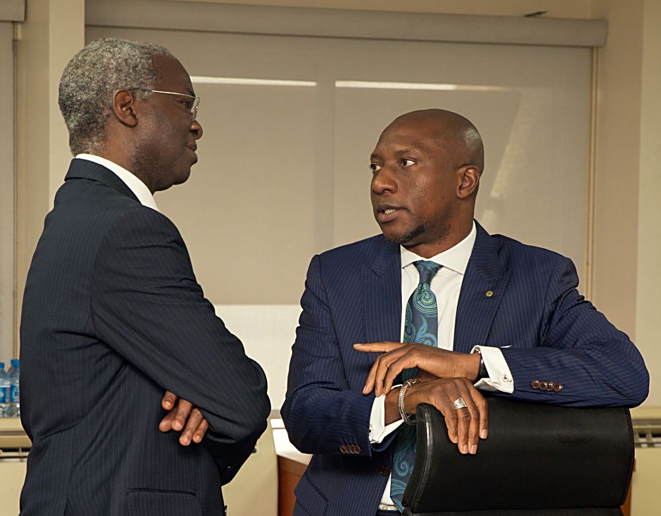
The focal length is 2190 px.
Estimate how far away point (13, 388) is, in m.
5.284
